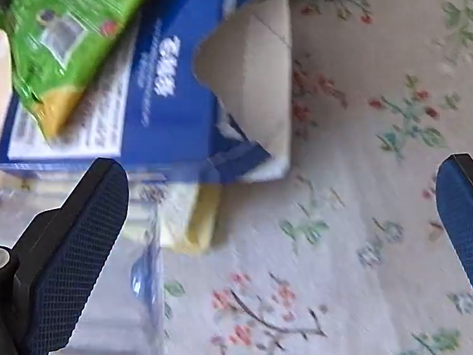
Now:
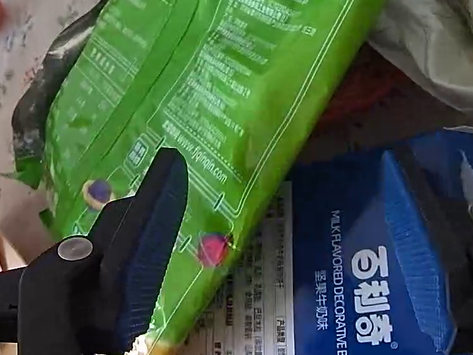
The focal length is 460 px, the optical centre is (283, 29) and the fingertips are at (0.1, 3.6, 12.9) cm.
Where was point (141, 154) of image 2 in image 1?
out of view
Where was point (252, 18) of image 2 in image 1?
out of view
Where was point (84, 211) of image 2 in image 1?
[36, 27]
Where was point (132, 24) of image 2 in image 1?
out of view
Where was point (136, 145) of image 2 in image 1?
out of view
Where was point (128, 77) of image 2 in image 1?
out of view
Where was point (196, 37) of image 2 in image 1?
out of view
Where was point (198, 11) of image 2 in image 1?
out of view
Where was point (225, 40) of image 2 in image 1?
out of view
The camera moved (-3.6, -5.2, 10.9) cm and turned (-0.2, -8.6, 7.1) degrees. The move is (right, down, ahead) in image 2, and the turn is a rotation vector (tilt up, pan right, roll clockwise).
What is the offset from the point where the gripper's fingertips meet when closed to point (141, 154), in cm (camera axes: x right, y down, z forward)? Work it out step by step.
In image 1: out of view, so can't triangulate
Estimated depth ≈ 14.0 cm
Right of the camera ≈ -4.6 cm
Down from the camera ≈ 4.1 cm
From the fingertips = (right, down, depth) - fingertips = (-4.6, 4.1, 14.0) - (0.1, 3.6, 12.9) = (-4.7, 0.5, 1.1) cm
Between the fingers? maybe
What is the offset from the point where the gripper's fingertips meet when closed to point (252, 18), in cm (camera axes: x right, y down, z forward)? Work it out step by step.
In image 1: out of view, so can't triangulate
Estimated depth ≈ 13.5 cm
Right of the camera = (x - centre x) * depth / focal length = (252 - 283) * 13.5 / 460 = -0.9 cm
Down from the camera = (y - centre y) * depth / focal length = (18 - 29) * 13.5 / 460 = -0.3 cm
From the fingertips = (right, down, depth) - fingertips = (-0.9, -0.3, 13.5) - (0.1, 3.6, 12.9) = (-1.0, -3.9, 0.6) cm
Between the fingers? no
